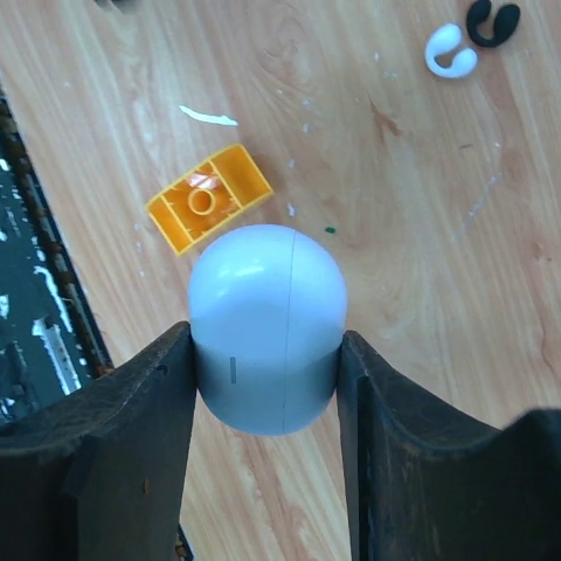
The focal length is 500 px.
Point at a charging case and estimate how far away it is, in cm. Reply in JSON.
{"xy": [265, 314], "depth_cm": 11.8}
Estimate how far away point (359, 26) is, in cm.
27.3
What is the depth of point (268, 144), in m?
0.286
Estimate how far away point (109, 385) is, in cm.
10.1
